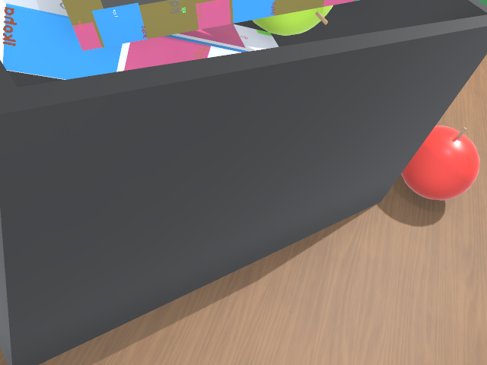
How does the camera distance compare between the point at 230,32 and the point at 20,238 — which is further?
the point at 230,32

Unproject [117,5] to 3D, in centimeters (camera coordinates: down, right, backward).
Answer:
(-8.7, -6.2, -24.8)

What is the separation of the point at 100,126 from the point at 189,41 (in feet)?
0.474

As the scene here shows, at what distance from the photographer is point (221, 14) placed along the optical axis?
0.267 m

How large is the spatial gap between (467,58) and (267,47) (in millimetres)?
124

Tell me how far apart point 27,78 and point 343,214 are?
9.96 inches

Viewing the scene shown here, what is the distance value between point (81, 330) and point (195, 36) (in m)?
0.176

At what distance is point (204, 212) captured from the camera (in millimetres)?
248

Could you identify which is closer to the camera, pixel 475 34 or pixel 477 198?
pixel 475 34

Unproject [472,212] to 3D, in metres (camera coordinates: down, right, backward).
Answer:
(0.027, 0.205, -0.452)

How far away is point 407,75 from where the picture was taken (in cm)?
27.6

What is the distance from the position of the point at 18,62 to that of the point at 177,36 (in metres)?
0.088

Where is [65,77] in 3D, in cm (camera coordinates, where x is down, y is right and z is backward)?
(-6.0, -10.1, -28.7)

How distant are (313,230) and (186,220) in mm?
153

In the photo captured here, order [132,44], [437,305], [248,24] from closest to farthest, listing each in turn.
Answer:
[132,44]
[437,305]
[248,24]

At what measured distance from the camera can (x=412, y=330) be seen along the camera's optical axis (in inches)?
13.47

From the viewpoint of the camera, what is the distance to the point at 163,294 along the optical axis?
291mm

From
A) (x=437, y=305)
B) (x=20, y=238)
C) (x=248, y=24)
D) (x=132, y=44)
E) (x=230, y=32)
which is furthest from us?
(x=248, y=24)

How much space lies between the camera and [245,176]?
0.247m

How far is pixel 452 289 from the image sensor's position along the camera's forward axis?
1.244 ft

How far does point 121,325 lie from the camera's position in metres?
0.286

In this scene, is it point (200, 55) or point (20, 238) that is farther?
point (200, 55)

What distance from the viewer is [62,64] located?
281 mm
